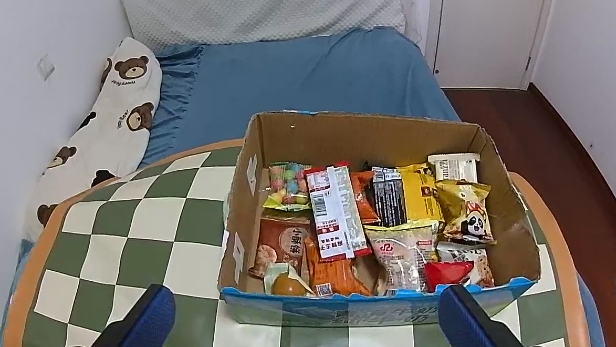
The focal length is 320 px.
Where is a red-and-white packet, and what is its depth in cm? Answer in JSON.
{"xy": [337, 214], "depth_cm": 38.9}
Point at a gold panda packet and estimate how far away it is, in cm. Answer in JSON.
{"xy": [468, 214], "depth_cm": 35.4}
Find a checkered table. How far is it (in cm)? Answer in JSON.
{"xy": [135, 256], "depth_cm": 39.7}
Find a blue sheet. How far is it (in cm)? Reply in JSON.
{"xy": [303, 77], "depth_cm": 127.5}
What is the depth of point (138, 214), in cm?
43.6
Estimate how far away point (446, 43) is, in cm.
165.9
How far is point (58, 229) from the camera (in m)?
0.43
